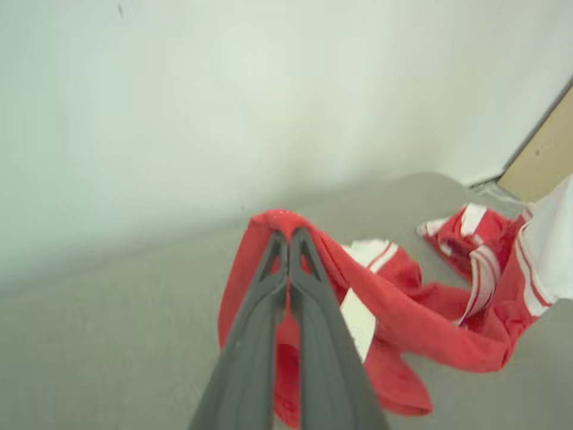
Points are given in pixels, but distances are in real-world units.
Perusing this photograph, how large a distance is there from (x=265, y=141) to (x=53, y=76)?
25.7 cm

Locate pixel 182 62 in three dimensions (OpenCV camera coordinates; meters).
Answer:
(-0.115, -0.170, 0.317)

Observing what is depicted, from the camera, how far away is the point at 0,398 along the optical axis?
10.64 inches

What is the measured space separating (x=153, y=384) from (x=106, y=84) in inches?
12.38

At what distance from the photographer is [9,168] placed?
30.1cm

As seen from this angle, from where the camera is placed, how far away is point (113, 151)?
340 millimetres

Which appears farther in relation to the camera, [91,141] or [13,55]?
[91,141]

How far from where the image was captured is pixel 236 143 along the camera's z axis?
0.413 metres

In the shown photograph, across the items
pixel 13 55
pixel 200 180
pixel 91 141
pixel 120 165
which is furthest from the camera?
pixel 200 180

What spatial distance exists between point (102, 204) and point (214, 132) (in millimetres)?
172

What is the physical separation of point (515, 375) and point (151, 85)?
56.4 centimetres

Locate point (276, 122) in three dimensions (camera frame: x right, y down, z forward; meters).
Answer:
(-0.016, -0.136, 0.428)

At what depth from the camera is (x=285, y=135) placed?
17.78 inches

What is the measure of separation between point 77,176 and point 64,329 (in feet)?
0.559

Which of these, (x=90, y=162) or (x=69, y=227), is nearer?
(x=90, y=162)

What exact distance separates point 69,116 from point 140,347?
0.264 metres

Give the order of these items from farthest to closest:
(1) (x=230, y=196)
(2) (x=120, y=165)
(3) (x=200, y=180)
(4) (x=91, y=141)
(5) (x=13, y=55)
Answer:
(1) (x=230, y=196) > (3) (x=200, y=180) > (2) (x=120, y=165) > (4) (x=91, y=141) > (5) (x=13, y=55)

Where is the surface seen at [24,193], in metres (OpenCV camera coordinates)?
(-0.301, -0.025, 0.323)

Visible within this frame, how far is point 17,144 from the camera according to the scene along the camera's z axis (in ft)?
0.957

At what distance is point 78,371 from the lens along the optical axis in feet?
0.989

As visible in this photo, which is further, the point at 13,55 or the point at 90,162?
the point at 90,162

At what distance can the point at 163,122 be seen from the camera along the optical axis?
13.63 inches

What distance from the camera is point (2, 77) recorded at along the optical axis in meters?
0.255
